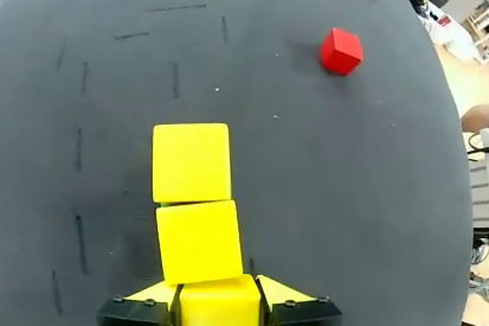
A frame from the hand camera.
1. Looking from the camera, where would a wedge on the yellow cube seen at 191,152 stop it from drifting sideways into the red cube seen at 341,51, left or right?
A. right
B. left
A
2. If this shot were printed on clear film and looked at from the back, would the red cube seen at 341,51 appear on the left or right of the yellow cube seen at 191,152?
A. right
B. left
B
